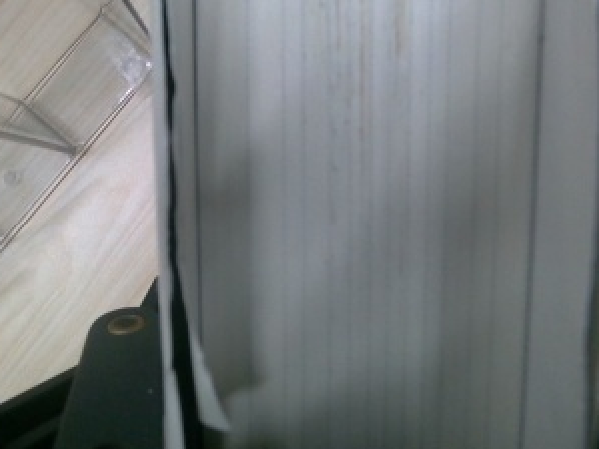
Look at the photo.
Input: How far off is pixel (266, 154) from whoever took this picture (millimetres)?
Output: roughly 60 millimetres
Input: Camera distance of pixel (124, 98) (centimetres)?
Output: roughly 26.3 centimetres
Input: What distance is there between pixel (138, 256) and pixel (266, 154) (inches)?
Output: roughly 9.4 inches
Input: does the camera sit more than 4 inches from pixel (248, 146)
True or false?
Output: false
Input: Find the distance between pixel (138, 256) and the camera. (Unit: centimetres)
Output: roughly 27.4 centimetres
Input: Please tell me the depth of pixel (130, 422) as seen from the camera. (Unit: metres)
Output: roughly 0.053 metres
